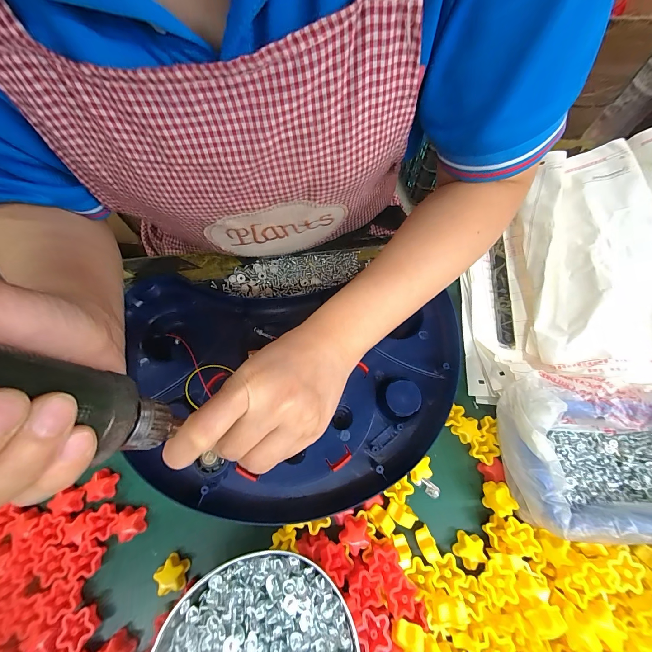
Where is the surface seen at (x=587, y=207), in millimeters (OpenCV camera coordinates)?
(284, -129, 307)

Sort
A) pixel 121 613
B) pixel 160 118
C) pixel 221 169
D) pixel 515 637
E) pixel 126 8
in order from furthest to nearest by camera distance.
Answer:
pixel 121 613 > pixel 515 637 > pixel 221 169 > pixel 160 118 > pixel 126 8

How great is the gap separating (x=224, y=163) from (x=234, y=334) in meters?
0.16

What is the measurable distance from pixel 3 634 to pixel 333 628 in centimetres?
25.0

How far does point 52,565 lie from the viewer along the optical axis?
0.23m

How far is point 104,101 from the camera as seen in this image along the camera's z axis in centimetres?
15.2

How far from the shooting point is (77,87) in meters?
0.15

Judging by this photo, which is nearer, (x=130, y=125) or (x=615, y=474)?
(x=130, y=125)

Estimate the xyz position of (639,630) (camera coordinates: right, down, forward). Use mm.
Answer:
(232, 226, 209)

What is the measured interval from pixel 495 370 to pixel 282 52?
30.7 centimetres

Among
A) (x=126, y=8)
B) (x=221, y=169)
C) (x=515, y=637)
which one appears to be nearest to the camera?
(x=126, y=8)

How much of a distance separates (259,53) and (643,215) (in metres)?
0.38

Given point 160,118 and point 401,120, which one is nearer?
point 160,118

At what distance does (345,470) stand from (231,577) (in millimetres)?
112

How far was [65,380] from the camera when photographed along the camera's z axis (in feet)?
0.37

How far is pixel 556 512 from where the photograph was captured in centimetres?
21.3

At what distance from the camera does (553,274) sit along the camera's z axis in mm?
301

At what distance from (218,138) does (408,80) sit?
11.6 centimetres

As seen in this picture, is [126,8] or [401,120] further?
[401,120]

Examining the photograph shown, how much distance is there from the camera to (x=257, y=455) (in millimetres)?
167

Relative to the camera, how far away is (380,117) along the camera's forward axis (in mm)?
175

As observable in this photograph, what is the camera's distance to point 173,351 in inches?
11.68

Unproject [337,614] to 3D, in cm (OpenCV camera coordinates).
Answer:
(0.8, 19.9, 19.5)
